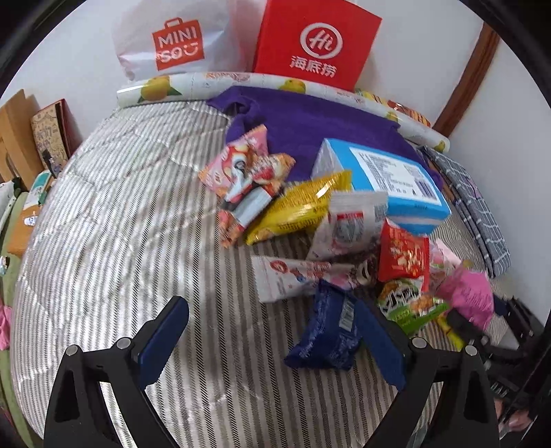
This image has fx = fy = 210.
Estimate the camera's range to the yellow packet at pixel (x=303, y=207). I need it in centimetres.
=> 15.0
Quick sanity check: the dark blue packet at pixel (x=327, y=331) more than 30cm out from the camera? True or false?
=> false
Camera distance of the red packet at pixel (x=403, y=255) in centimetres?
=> 15.4
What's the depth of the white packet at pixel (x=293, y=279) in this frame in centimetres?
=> 13.9
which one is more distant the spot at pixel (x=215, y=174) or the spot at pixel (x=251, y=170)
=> spot at pixel (x=215, y=174)
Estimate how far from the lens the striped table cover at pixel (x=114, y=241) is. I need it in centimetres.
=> 14.7
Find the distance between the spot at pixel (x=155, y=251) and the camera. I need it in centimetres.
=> 15.1
